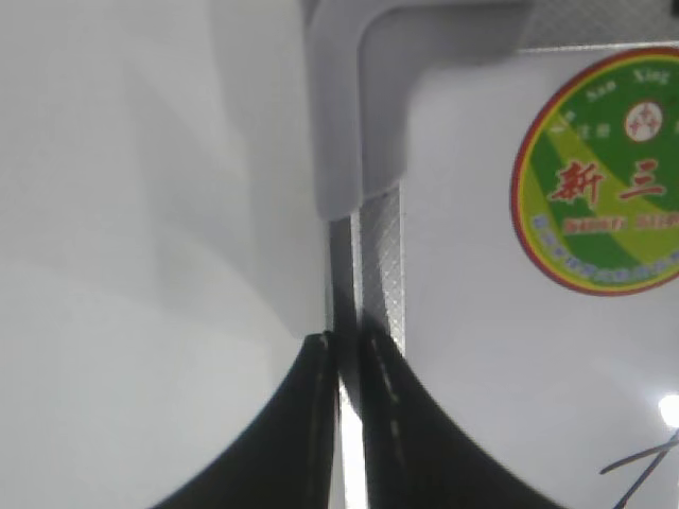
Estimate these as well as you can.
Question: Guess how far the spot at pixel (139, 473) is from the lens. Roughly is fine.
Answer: ~15cm.

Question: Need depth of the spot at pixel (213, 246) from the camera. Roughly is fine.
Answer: ~13cm.

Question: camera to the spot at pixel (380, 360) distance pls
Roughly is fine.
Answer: ~10cm.

